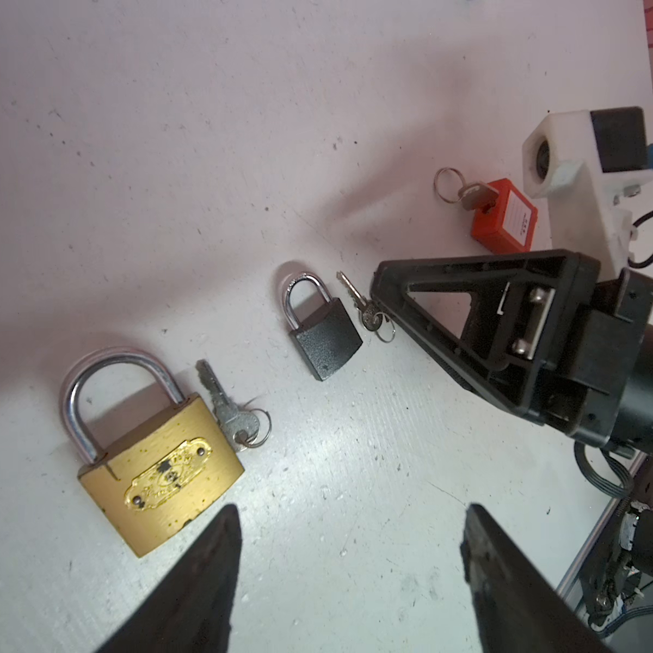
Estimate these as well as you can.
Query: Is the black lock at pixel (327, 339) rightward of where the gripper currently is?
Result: No.
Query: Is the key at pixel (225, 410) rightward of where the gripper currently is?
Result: No.
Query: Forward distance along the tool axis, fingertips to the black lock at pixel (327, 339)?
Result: Roughly 102 millimeters.
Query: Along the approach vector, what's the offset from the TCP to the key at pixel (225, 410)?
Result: Roughly 72 millimeters.
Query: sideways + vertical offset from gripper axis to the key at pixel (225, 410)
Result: Left by 56 millimeters, down by 22 millimeters.
